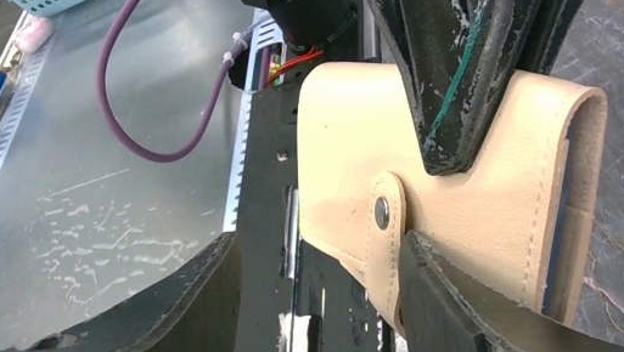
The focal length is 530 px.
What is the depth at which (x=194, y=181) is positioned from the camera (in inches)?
17.77

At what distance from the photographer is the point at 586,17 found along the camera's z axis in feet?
1.159

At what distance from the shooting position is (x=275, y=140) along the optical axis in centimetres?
42.6

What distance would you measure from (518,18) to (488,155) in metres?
0.030

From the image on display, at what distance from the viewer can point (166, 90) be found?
544 mm

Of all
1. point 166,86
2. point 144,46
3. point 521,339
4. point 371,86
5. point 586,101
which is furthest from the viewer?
point 144,46

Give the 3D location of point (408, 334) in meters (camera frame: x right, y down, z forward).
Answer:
(0.024, 0.039, 0.129)

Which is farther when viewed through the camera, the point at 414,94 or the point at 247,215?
the point at 247,215

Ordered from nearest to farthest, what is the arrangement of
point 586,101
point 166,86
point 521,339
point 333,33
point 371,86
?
point 521,339 → point 586,101 → point 371,86 → point 333,33 → point 166,86

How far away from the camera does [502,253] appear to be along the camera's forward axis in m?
0.115

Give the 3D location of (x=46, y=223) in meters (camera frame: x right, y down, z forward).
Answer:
(-0.260, 0.047, 0.521)

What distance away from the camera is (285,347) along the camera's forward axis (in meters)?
0.332

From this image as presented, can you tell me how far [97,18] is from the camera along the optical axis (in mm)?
701

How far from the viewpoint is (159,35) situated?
23.79 inches

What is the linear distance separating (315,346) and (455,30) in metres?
0.250

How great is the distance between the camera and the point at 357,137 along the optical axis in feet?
0.518

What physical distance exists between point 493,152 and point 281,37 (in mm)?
402

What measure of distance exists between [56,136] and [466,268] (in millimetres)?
577

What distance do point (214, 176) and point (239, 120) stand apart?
0.185ft

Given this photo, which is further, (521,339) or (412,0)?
(412,0)

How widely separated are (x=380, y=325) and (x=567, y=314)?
210 mm

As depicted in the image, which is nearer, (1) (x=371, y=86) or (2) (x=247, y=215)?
(1) (x=371, y=86)

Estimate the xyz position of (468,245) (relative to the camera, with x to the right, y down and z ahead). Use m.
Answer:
(0.037, 0.017, 0.124)
